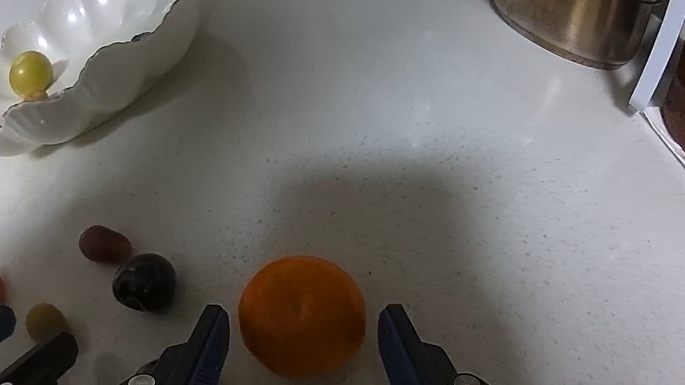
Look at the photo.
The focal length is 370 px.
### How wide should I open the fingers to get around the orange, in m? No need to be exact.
About 0.04 m

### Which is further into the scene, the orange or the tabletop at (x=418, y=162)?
The tabletop

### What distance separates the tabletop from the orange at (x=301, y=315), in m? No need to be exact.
About 0.11 m

